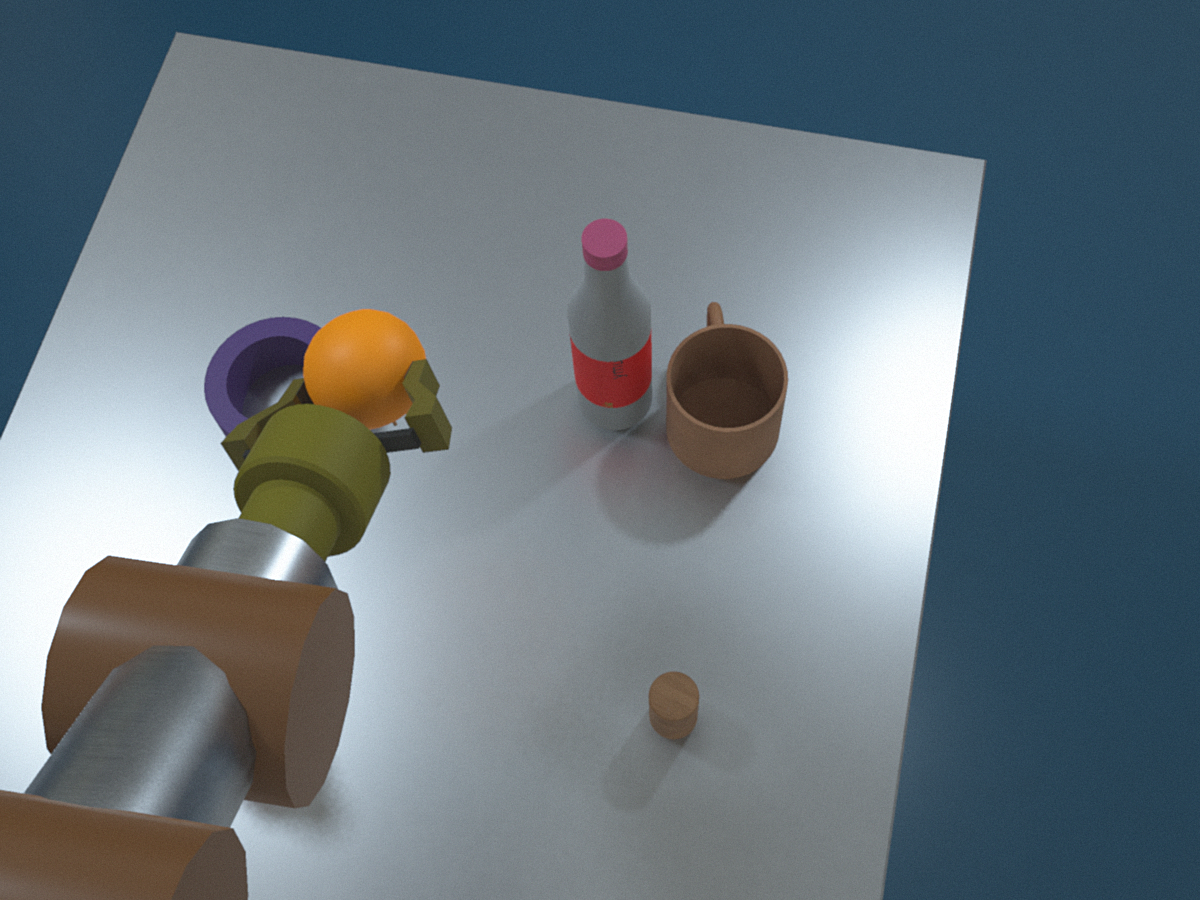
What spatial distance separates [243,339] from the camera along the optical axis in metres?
1.138

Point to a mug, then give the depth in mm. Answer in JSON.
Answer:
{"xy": [725, 396], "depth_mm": 1150}

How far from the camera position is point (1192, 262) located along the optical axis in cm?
208.0

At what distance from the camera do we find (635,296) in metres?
1.005

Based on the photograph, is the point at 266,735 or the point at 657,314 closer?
the point at 266,735

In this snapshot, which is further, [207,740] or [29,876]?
[207,740]

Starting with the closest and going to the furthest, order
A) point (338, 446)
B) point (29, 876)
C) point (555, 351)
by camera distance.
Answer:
point (29, 876), point (338, 446), point (555, 351)

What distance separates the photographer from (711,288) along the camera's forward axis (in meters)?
1.196

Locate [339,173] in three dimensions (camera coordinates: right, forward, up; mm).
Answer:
(-226, 1258, 240)

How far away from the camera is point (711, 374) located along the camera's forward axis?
1.150 metres

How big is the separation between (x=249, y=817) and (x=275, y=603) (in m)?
0.423

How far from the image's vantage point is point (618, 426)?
3.739 feet

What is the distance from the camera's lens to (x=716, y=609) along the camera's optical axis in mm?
1081

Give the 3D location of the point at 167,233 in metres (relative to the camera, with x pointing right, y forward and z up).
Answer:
(-0.370, 1.240, 0.185)

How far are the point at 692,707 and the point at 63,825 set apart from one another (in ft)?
1.774

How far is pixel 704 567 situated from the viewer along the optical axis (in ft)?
3.593

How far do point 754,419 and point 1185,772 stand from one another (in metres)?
0.972

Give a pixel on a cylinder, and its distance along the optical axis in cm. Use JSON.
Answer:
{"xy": [673, 705], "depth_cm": 99.6}

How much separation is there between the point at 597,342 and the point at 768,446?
171 millimetres
